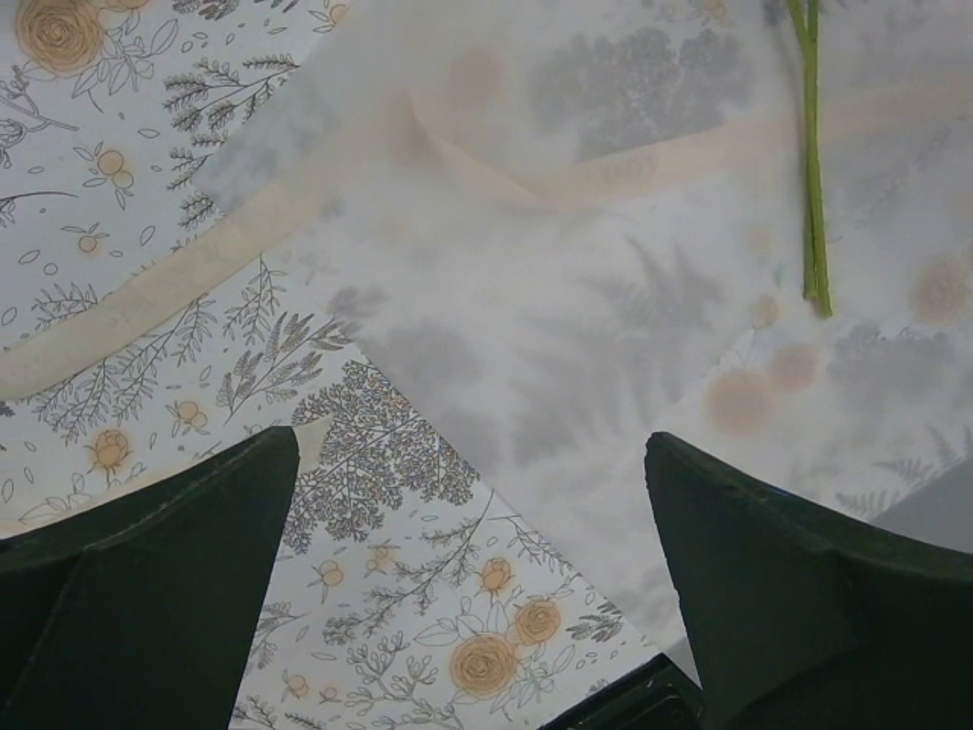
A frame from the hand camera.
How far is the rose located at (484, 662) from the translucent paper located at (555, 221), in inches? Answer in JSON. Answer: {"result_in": 10.2}
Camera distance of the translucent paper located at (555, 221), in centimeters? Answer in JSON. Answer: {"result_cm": 32.8}
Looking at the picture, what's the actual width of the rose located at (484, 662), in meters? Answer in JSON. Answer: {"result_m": 0.039}
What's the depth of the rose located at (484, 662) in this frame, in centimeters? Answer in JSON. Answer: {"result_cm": 35.1}
